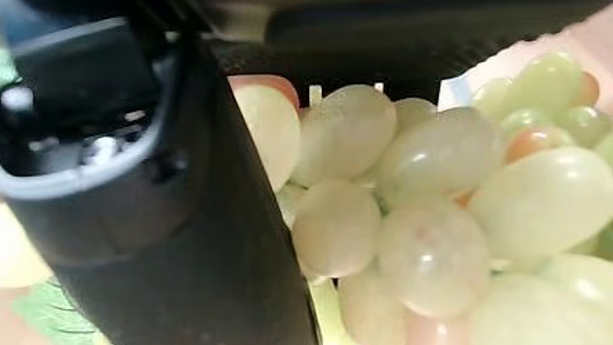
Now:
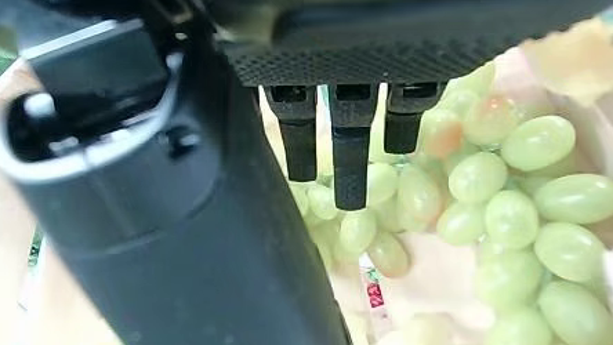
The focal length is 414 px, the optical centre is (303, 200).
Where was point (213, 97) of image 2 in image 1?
on the gripper
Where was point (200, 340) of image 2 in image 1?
moved
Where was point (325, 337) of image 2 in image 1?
on the gripper
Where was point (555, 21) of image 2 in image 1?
on the gripper
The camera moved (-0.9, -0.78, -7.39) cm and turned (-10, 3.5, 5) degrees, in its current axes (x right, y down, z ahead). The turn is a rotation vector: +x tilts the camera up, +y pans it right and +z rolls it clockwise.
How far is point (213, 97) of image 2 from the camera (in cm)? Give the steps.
In image 1: it moves with the camera, so can't triangulate
Estimated depth: about 5.6 cm
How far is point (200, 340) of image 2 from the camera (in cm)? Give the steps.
In image 1: it moved, so can't triangulate
Estimated depth: about 6.6 cm
